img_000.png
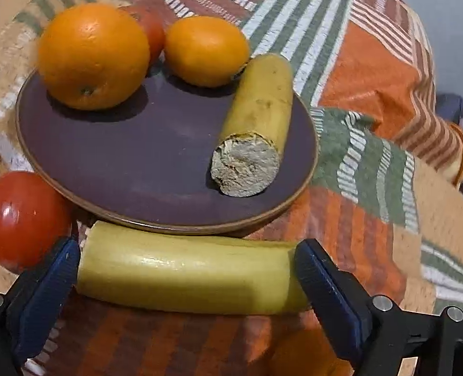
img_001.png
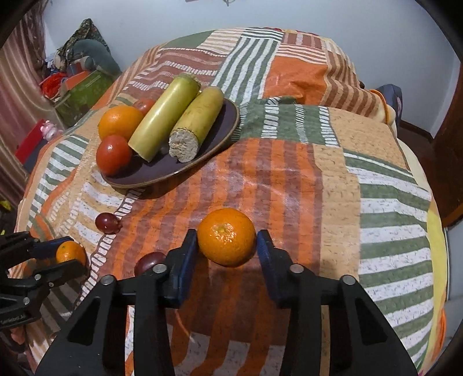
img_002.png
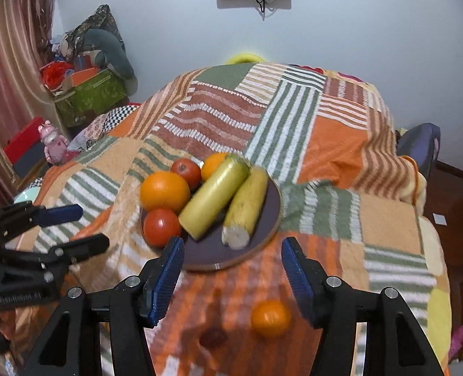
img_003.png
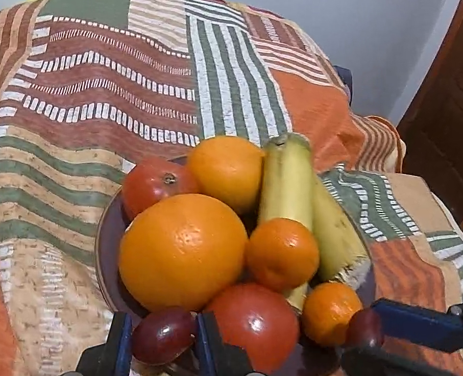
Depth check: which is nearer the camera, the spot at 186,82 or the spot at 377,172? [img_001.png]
the spot at 377,172
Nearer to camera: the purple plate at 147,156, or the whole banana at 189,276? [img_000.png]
the whole banana
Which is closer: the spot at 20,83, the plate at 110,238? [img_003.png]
the plate at 110,238
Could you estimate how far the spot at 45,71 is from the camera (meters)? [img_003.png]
around 0.253 m
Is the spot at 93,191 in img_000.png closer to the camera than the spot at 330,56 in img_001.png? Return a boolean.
true
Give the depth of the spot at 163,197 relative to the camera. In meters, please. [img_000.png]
around 0.138 m
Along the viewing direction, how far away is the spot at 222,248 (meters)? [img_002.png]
around 0.228 m
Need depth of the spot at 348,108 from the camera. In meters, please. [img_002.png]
around 0.394 m
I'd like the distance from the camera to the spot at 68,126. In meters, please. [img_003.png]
around 0.226 m
